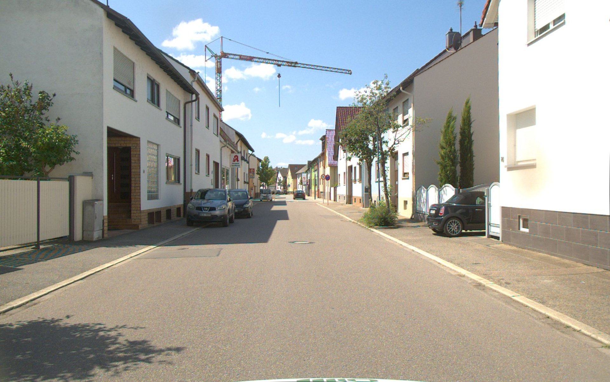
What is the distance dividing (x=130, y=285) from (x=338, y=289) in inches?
137

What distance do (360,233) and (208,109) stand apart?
1940 centimetres

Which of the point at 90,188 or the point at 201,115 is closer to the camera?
the point at 90,188

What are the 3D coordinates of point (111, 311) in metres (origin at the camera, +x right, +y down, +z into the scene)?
(-2.56, 1.51, 6.62)

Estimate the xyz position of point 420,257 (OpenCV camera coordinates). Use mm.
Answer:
(2536, 1521, 11794)

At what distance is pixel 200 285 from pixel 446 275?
14.3ft

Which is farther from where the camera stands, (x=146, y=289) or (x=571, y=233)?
(x=571, y=233)

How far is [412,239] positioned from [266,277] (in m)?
8.03

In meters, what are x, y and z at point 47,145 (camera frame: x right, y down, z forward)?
(-7.13, -1.09, 13.94)

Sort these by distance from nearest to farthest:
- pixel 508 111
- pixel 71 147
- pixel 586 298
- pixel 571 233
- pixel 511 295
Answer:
pixel 586 298 → pixel 511 295 → pixel 571 233 → pixel 508 111 → pixel 71 147

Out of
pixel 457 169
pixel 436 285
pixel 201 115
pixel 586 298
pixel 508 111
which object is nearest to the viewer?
pixel 586 298

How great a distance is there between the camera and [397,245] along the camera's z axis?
47.3ft

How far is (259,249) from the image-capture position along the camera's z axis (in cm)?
1306

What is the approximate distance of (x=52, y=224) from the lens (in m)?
13.3

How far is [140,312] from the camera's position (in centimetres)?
651

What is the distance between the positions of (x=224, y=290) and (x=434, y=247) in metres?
7.31

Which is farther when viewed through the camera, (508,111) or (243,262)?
(508,111)

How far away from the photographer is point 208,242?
15210 mm

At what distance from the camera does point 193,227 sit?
69.5ft

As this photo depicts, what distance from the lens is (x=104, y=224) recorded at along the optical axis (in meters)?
15.5

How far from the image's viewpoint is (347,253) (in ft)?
40.3

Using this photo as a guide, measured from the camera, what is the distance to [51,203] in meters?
13.2

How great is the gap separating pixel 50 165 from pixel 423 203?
16.1 metres
